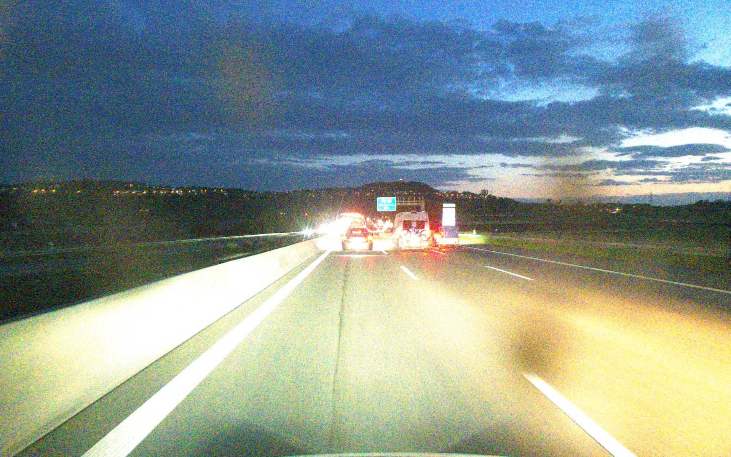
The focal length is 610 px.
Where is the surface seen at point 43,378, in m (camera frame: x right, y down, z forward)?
(-2.52, 1.13, 4.73)

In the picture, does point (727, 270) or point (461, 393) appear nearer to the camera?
point (461, 393)

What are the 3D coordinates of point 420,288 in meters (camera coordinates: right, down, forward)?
(1.24, 1.53, 15.52)

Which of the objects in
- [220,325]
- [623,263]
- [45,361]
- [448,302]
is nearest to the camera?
[45,361]

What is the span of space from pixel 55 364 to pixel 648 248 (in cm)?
2850

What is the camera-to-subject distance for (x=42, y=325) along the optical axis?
16.0 ft

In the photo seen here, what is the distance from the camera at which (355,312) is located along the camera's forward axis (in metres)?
11.0

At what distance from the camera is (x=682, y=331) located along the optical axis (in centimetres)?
904

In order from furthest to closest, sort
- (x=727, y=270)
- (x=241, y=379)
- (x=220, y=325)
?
(x=727, y=270) → (x=220, y=325) → (x=241, y=379)

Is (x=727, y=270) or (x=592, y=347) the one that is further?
(x=727, y=270)

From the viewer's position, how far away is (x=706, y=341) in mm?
8406

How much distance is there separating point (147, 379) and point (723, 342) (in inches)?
288

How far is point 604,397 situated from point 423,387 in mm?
1662

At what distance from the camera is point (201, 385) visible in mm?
5911

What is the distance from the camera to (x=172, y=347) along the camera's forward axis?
739 cm

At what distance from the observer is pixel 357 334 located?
28.9 feet

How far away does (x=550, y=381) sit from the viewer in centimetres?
618

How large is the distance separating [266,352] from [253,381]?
1402 mm

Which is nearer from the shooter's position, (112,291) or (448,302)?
(112,291)

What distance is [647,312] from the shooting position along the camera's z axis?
10971mm

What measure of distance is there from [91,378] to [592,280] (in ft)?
50.4

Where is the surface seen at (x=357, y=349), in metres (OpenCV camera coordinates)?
(-0.17, 1.50, 7.77)

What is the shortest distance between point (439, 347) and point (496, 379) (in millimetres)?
1724
